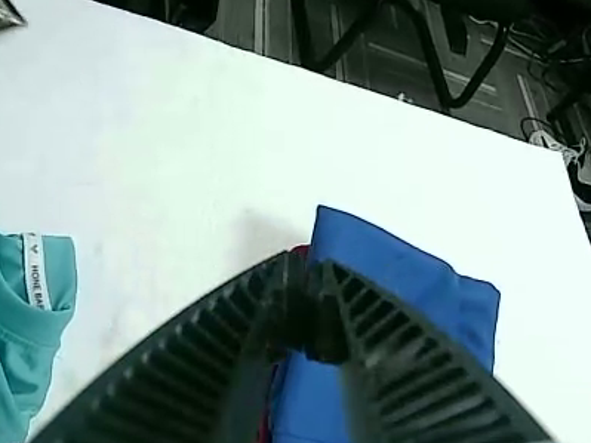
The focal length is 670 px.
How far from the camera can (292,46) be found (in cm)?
172.4

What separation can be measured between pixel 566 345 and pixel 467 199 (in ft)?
0.493

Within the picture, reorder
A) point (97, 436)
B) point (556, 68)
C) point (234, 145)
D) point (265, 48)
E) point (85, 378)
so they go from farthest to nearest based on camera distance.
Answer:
point (556, 68)
point (265, 48)
point (234, 145)
point (85, 378)
point (97, 436)

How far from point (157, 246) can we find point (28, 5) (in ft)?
0.751

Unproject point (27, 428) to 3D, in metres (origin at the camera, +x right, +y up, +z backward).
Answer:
(-0.135, -0.105, -0.362)

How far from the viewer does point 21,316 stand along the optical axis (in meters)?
0.379

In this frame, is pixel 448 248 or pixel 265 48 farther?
pixel 265 48

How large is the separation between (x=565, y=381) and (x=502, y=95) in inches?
64.93

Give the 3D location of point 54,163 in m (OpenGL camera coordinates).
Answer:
(-0.161, 0.039, -0.462)

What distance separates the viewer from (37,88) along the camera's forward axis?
490 millimetres

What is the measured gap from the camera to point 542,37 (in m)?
2.339

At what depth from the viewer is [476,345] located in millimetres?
445

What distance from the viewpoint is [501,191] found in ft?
2.044

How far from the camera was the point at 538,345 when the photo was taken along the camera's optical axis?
0.537 meters

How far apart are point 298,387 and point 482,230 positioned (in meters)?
0.274

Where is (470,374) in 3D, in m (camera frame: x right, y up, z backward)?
(0.025, -0.022, -0.097)

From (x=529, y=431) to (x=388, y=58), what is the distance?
6.171 ft

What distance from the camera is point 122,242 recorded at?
0.449m

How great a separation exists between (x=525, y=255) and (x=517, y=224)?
3.4 centimetres

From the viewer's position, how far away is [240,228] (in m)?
0.490

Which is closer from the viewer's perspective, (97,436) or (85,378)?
(97,436)

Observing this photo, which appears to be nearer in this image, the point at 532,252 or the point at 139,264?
the point at 139,264

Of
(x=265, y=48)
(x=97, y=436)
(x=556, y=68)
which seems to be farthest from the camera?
(x=556, y=68)
